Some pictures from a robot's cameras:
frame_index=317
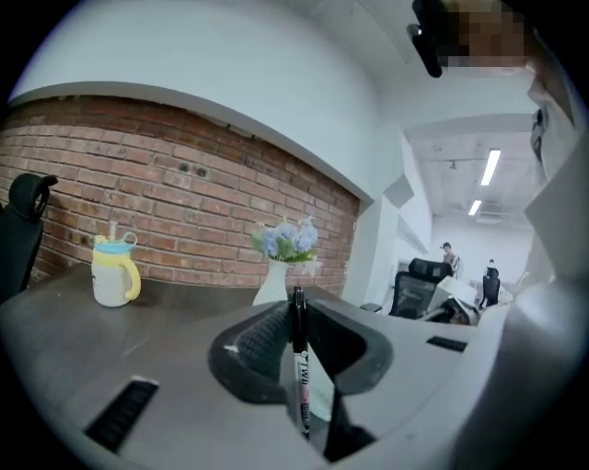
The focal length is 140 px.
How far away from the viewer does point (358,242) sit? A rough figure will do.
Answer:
104 centimeters
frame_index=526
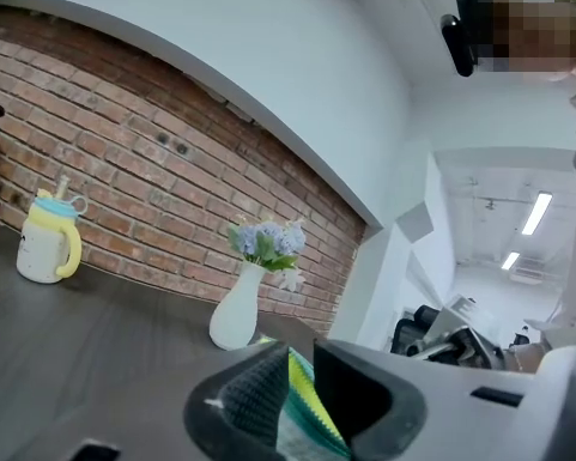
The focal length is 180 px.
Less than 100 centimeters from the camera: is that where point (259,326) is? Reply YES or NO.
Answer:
YES
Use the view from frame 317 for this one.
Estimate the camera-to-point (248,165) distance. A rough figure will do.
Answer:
57 centimeters
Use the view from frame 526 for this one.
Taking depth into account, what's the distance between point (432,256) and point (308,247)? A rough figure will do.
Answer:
206 centimeters
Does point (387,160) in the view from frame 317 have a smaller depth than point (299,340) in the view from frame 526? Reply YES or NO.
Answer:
NO
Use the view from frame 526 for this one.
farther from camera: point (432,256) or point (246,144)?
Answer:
point (432,256)
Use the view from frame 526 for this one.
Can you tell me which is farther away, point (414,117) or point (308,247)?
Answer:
point (414,117)
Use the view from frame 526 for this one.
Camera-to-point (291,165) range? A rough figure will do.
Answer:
79 centimeters
